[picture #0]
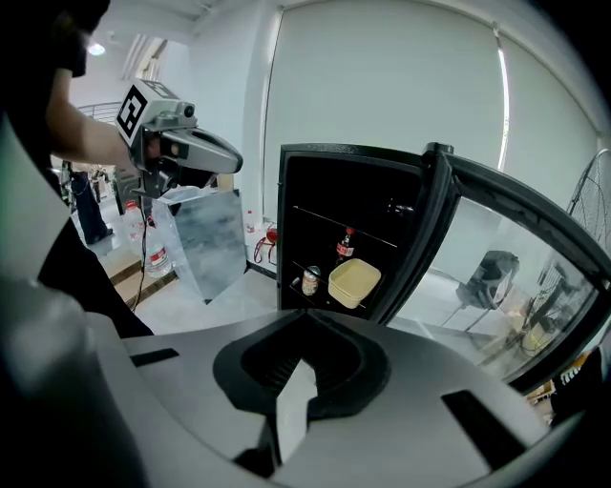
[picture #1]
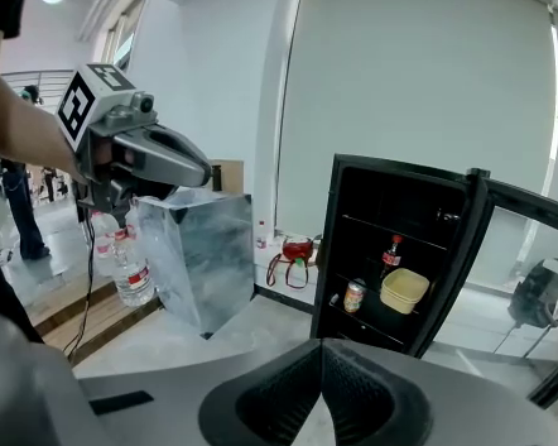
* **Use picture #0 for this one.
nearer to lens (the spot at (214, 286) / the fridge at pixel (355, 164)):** fridge at pixel (355, 164)
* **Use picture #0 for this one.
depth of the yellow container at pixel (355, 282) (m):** 0.44
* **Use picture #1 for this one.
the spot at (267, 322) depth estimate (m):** 1.27
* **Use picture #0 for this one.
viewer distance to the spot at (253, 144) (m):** 1.01
